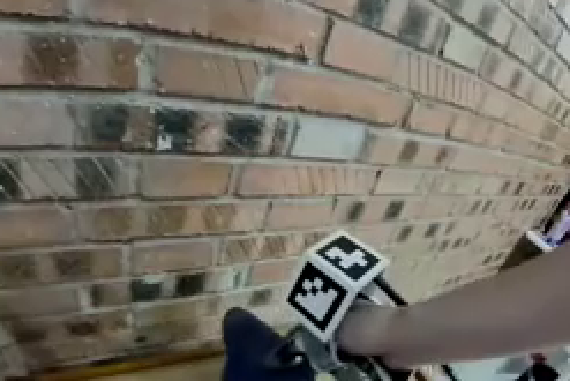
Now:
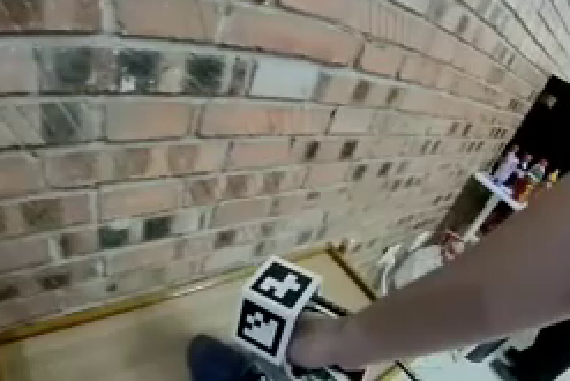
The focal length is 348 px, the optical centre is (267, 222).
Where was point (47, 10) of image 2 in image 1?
[81, 65]
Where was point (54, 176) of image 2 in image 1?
[86, 229]
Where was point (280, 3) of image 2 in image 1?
[324, 62]
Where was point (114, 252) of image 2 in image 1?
[144, 305]
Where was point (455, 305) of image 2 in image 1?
moved
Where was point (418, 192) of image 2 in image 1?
[467, 253]
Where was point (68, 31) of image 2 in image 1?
[103, 87]
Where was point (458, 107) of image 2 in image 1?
[510, 165]
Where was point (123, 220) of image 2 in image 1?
[156, 275]
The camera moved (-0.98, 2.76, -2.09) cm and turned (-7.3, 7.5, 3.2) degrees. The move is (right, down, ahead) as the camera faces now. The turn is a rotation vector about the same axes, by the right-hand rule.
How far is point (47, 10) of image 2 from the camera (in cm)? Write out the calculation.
In image 1: (81, 65)
Lens distortion: too large to triangulate
Depth ≈ 25.1 cm
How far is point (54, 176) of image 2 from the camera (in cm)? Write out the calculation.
In image 1: (86, 229)
Lens distortion: too large to triangulate
Depth ≈ 36.3 cm
